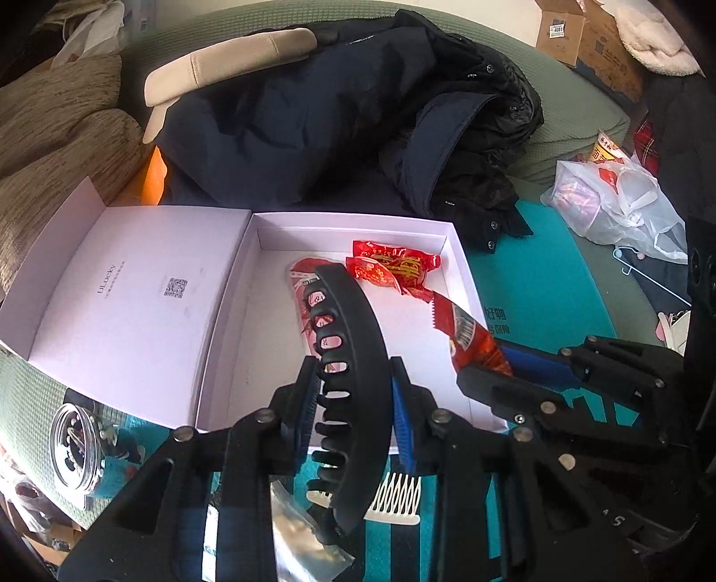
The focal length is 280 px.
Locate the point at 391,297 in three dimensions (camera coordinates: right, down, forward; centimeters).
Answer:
(4.0, 1.0, 29.0)

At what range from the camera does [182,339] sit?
0.178 metres

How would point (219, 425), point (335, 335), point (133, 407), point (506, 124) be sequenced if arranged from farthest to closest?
point (506, 124), point (219, 425), point (133, 407), point (335, 335)

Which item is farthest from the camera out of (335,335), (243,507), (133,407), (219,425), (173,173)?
(173,173)

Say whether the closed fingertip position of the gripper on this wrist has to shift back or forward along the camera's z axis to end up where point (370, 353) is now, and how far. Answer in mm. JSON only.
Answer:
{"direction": "back", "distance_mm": 21}

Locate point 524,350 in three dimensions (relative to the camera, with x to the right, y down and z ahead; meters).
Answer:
(0.089, 0.033, 0.121)

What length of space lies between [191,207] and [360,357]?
269mm

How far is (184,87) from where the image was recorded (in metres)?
0.181

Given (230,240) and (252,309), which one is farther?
(252,309)

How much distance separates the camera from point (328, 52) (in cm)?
21.2

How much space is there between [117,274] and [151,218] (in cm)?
8.2

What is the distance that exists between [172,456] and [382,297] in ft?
0.828

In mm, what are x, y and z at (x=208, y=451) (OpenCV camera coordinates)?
(-44, 50, 65)

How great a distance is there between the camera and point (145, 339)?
0.555ft

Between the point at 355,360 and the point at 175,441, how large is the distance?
74mm

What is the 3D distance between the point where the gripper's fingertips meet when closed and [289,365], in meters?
0.127

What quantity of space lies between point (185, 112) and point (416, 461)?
1.070 feet

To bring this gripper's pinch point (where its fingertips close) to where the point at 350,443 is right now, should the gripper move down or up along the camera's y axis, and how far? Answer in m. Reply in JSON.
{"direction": "down", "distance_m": 0.024}

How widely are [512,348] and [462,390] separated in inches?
1.37

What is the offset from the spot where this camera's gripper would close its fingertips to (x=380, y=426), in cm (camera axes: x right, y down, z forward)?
(1.1, 1.8, -3.5)

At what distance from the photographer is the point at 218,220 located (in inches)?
10.13

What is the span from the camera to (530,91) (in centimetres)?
23.4

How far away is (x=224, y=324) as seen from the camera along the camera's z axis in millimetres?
212

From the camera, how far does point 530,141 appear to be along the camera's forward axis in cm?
48.6

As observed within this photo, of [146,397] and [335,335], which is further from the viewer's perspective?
[146,397]

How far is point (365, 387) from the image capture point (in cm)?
10.2
